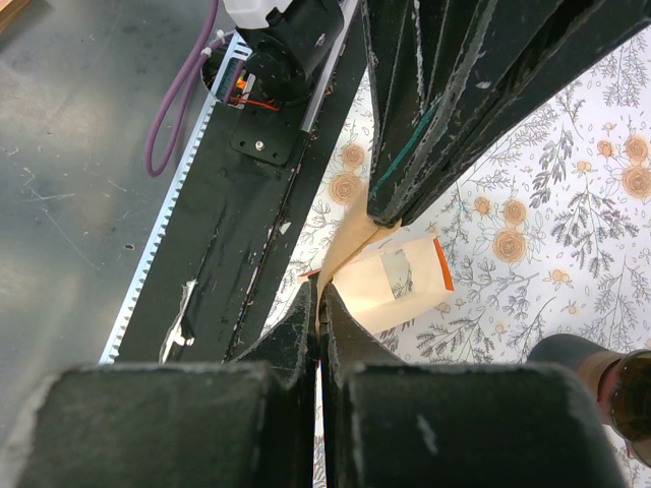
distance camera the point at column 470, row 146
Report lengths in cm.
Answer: The point at column 470, row 146 sits about 10.3 centimeters away.
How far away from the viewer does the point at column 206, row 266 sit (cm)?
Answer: About 44.6 centimeters.
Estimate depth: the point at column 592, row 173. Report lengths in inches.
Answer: Approximately 18.8 inches.
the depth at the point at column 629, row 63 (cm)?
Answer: It's 49.6 centimeters away.
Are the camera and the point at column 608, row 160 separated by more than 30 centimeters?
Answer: yes
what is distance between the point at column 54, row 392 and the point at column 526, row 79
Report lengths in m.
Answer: About 0.099 meters, straight-line.
